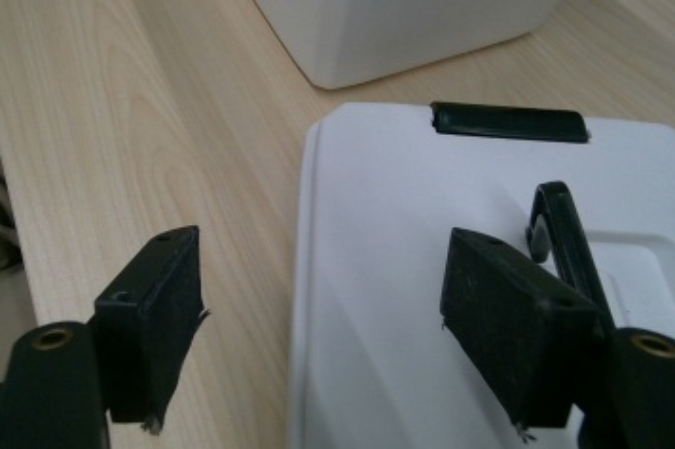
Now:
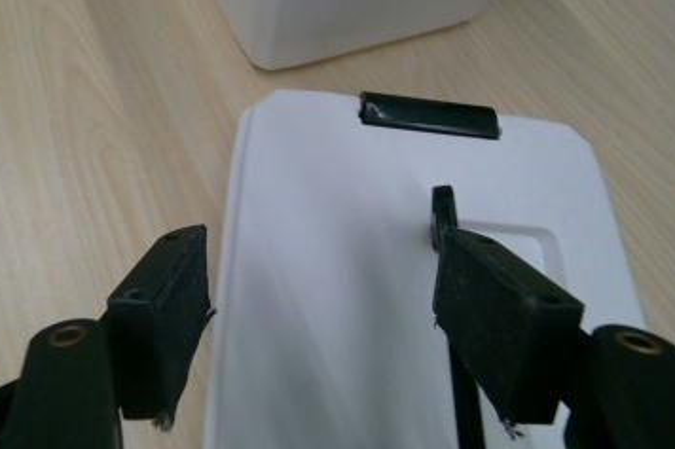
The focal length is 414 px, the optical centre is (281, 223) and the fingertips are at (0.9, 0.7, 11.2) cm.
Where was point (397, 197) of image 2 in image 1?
[482, 206]
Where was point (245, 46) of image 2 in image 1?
[305, 68]
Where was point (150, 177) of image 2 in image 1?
[215, 197]
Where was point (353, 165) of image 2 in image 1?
[432, 175]
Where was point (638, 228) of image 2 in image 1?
out of view
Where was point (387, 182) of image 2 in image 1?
[469, 192]
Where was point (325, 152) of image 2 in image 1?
[400, 163]
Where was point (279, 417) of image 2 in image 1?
out of view
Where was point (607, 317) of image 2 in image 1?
out of view
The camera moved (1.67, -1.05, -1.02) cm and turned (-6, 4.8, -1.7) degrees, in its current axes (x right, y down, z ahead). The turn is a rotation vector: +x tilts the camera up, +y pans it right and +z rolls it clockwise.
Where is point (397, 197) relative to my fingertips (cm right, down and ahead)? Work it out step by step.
Match in image 1: (482, 206)
Lens distortion: small
With the camera's turn undone = (482, 206) rotated by (6, -4.8, 1.7) degrees = (443, 169)
Shift in x = 443 − 397 = 46 px
Pixels from centre = 443 − 281 = 162 px
Depth = (focal length × move right − pixels from centre × move ahead) ÷ shift = (414 × 1.67 − 162 × (-1.02)) ÷ 46 = (691.38 − (-165.24)) ÷ 46 = 856.62 ÷ 46 = 18.6 cm
Right of the camera = (x − centre x) × depth ÷ focal length = (397 − 281) × 18.6 ÷ 414 = 5.2 cm
Down from the camera = (y − centre y) × depth ÷ focal length = (197 − 223) × 18.6 ÷ 414 = -1.2 cm
Offset = (right, down, depth) − fingertips = (5.2, -1.2, 18.6) − (0.9, 0.7, 11.2) = (4.3, -1.9, 7.4) cm
If I closed now, would that point be between the fingertips? no
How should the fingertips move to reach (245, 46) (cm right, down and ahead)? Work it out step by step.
Match in image 1: (305, 68)
Lens distortion: small
With the camera's turn undone = (305, 68) rotated by (6, -4.8, 1.7) degrees = (276, 17)
Shift in x = 276 − 245 = 31 px
Pixels from centre = 276 − 281 = -5 px
Depth = (focal length × move right − pixels from centre × move ahead) ÷ shift = (414 × 1.67 − (-5) × (-1.02)) ÷ 31 = (691.38 − 5.1) ÷ 31 = 686.28 ÷ 31 = 22.1 cm
Right of the camera = (x − centre x) × depth ÷ focal length = (245 − 281) × 22.1 ÷ 414 = -1.9 cm
Down from the camera = (y − centre y) × depth ÷ focal length = (46 − 223) × 22.1 ÷ 414 = -9.4 cm
Offset = (right, down, depth) − fingertips = (-1.9, -9.4, 22.1) − (0.9, 0.7, 11.2) = (-2.8, -10.1, 10.9) cm
If I closed now, would that point be between the fingertips? no
